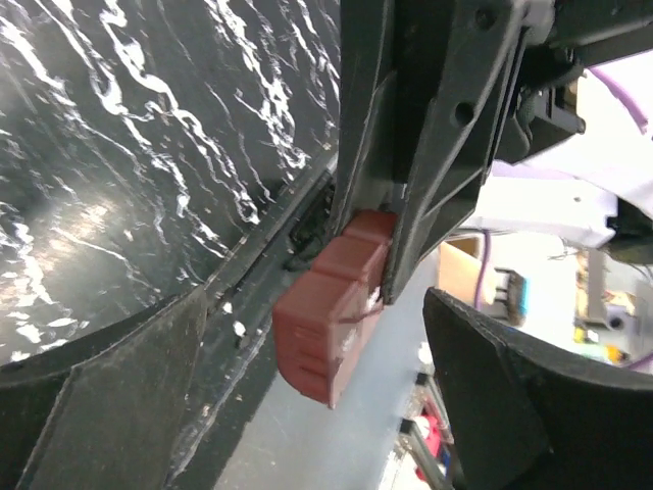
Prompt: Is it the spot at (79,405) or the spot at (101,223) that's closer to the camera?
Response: The spot at (79,405)

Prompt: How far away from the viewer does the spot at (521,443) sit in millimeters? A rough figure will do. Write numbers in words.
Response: Eighty-three millimetres

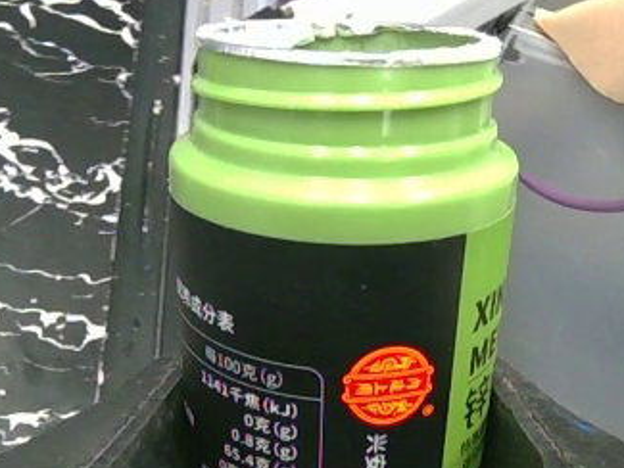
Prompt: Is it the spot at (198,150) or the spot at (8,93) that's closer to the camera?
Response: The spot at (198,150)

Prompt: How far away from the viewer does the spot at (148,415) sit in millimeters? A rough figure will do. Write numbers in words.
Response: One hundred three millimetres

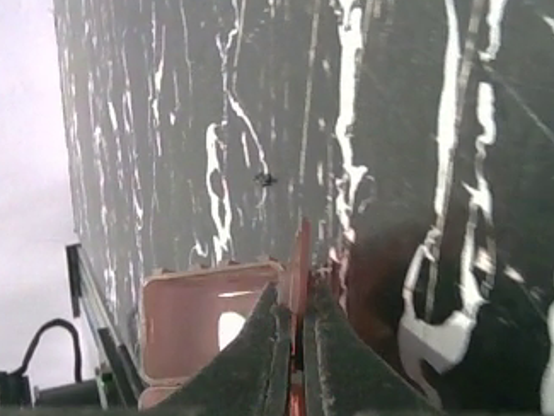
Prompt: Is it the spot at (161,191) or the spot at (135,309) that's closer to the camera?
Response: The spot at (161,191)

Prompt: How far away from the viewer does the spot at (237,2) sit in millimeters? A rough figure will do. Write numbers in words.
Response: One hundred ninety-eight millimetres

